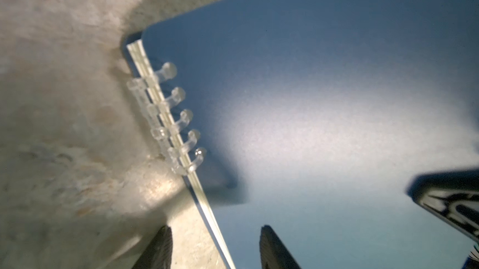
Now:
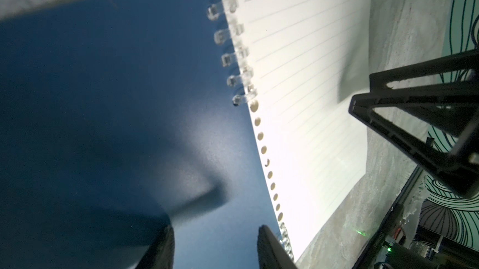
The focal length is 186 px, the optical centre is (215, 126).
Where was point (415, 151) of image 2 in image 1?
moved
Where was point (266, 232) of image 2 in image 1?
on the gripper
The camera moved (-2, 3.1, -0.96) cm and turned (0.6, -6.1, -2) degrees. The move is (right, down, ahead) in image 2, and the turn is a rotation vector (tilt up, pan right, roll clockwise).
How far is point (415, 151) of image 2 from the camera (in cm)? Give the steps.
Same point in image 1: it moved, so can't triangulate
Depth by eye ≈ 13.2 cm
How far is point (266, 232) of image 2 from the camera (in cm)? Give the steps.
Same point in image 1: it moves with the camera, so can't triangulate
Depth by eye ≈ 8.6 cm
